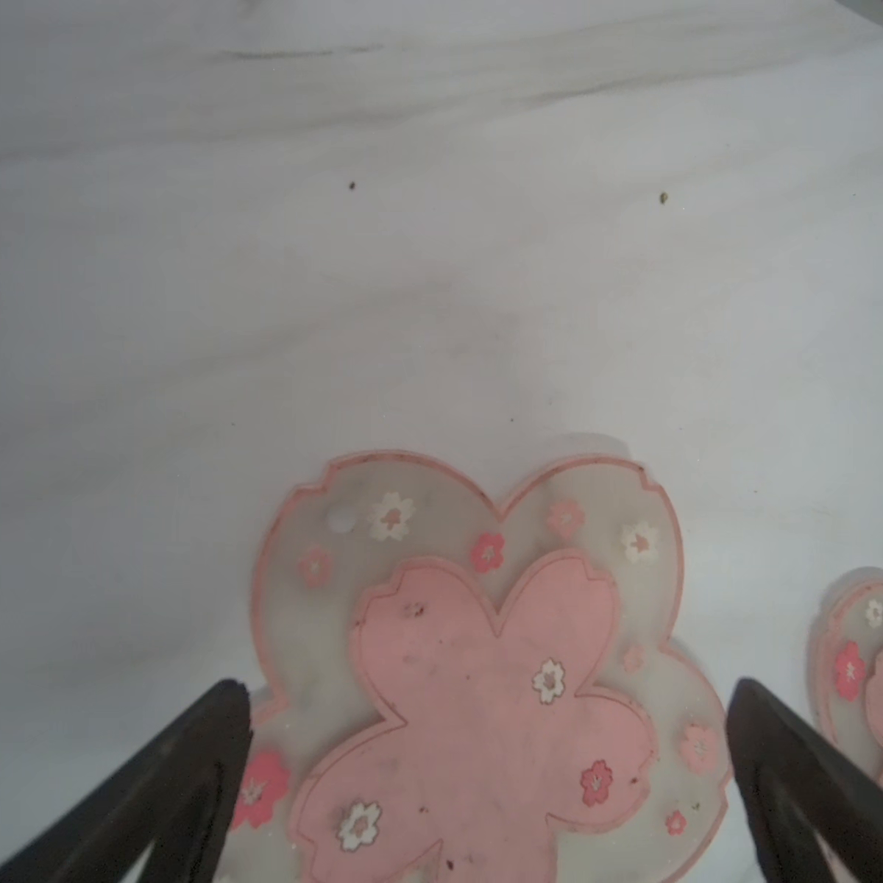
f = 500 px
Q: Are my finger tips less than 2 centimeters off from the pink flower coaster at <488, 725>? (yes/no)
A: No
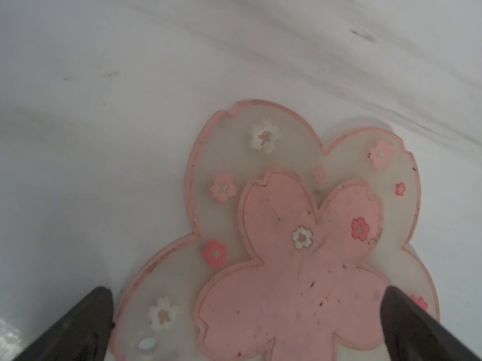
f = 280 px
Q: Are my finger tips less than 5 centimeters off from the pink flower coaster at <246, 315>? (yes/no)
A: Yes
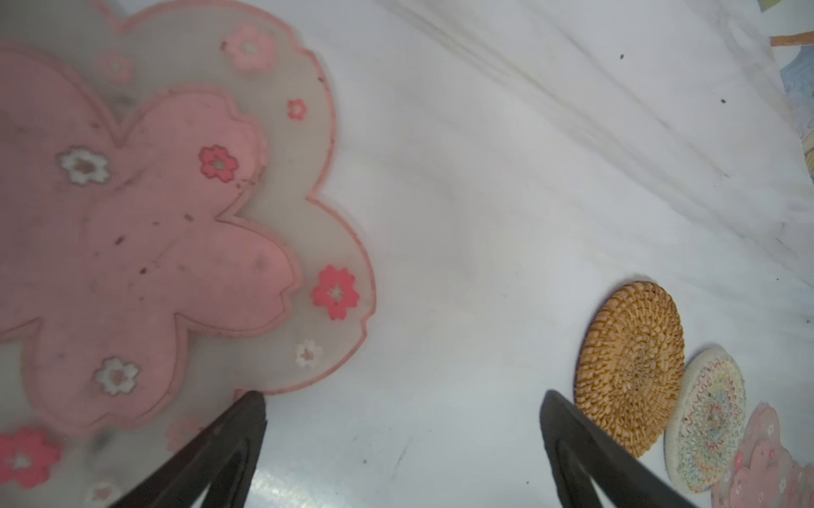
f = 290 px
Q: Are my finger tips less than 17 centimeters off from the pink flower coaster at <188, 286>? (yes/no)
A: Yes
